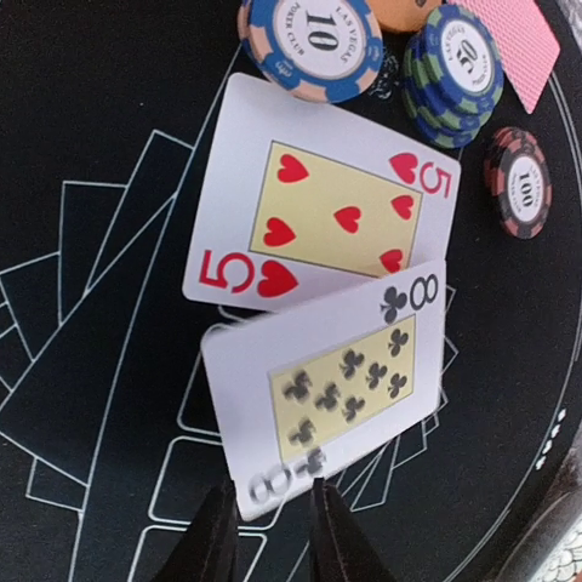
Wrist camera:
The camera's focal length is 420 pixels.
How should I move — left/right, up/down — so the gripper aims at the red-backed card at (530, 49) in centimeters? No need to be exact.
12 to the right, 13 up

Going 5 cm along the direction the fingers point: short of the red-backed card at (530, 49) still?
Yes

